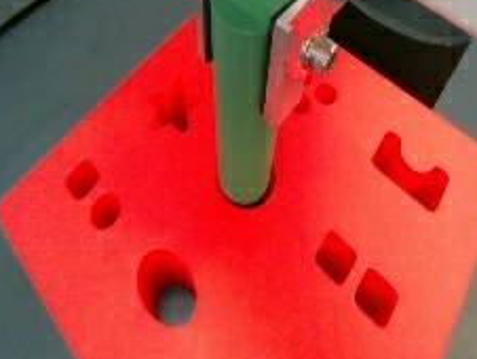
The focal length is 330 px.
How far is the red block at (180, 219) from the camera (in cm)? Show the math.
Physical size ≈ 26.4 cm
Opposite edges: (19, 186), (469, 279)
Size in the image = √((469 - 19)² + (279 - 186)²) = 460 px
Depth = focal length × physical size / size in the image = 330 × 26.4 / 460 = 18.9 cm
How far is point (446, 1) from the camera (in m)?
0.063
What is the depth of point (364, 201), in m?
0.195
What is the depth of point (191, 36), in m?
0.262
